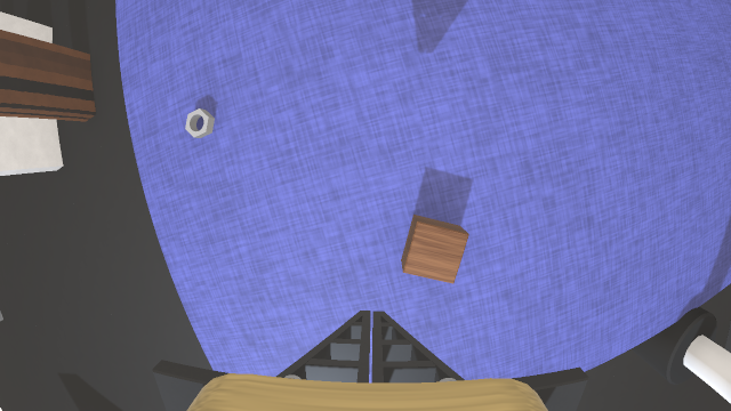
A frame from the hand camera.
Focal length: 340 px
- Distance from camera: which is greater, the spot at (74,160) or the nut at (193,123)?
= spot at (74,160)
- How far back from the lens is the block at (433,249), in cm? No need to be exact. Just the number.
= 21
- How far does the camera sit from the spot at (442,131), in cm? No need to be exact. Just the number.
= 23
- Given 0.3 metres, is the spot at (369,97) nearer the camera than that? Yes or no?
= yes
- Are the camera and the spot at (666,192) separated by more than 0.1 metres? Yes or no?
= yes
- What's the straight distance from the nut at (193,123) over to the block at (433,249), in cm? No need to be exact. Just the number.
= 20
